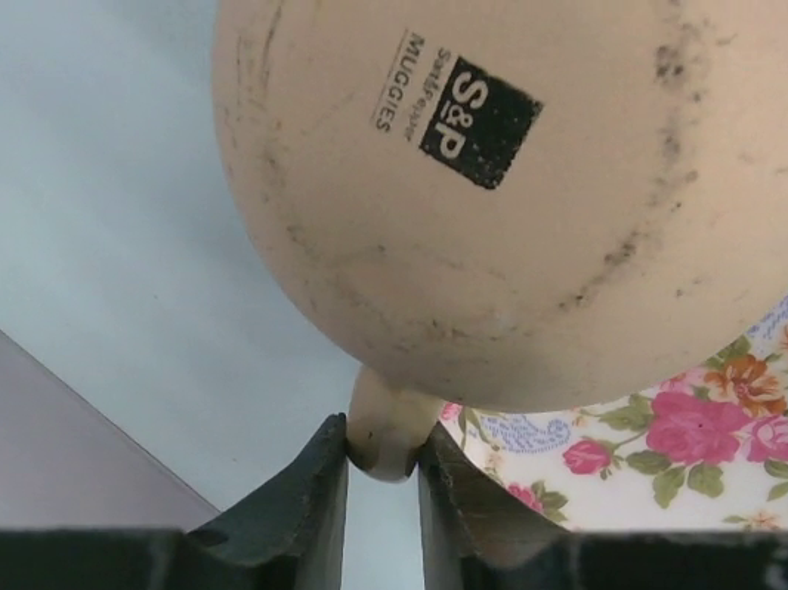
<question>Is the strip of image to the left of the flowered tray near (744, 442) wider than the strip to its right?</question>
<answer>yes</answer>
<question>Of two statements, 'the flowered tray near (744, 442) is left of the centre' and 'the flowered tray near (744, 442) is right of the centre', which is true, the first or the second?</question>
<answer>the second</answer>
